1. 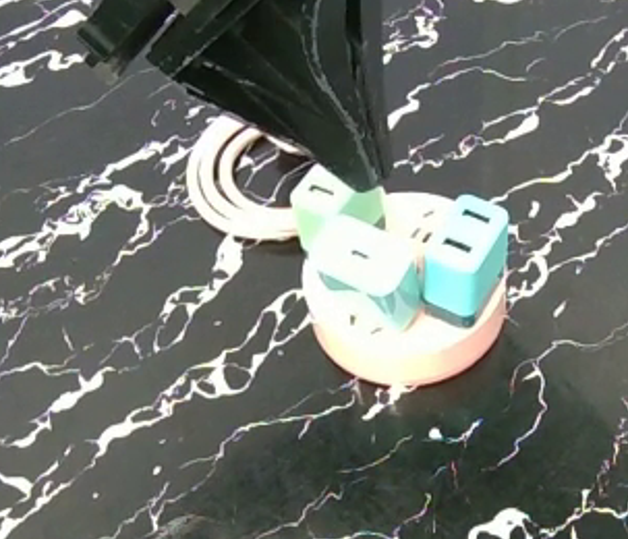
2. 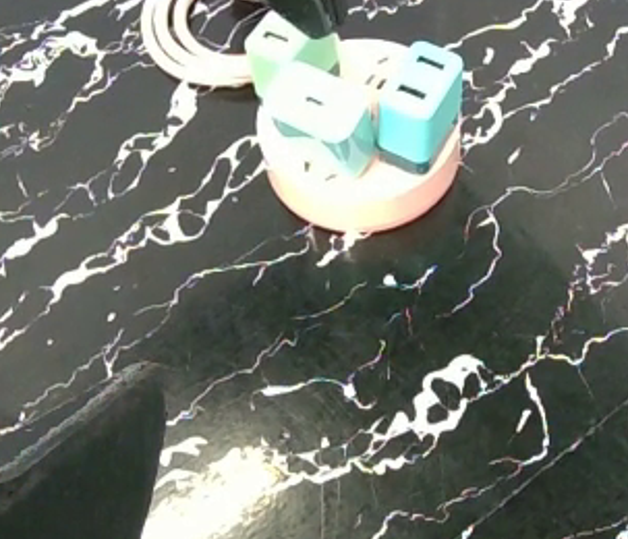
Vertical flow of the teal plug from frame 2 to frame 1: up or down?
down
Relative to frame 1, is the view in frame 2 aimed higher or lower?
lower
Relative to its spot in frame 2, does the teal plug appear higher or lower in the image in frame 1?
lower
